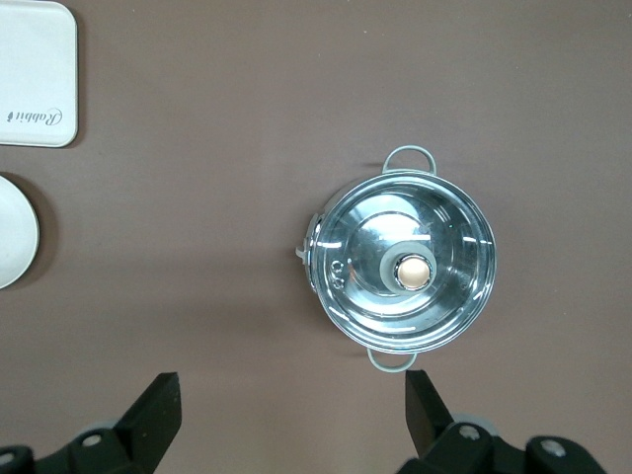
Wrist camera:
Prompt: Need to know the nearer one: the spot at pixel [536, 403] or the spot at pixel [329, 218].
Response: spot at pixel [329, 218]

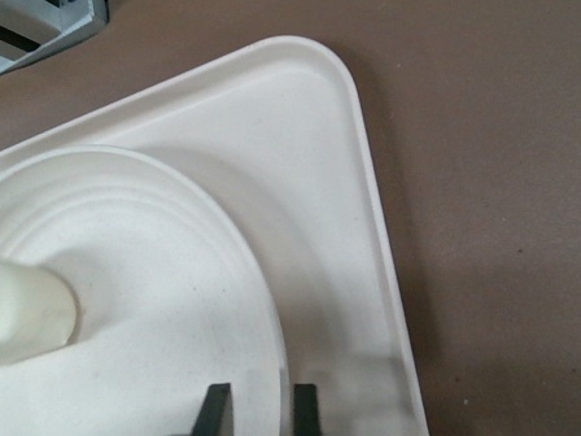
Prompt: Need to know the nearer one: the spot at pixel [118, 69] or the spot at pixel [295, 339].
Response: spot at pixel [295, 339]

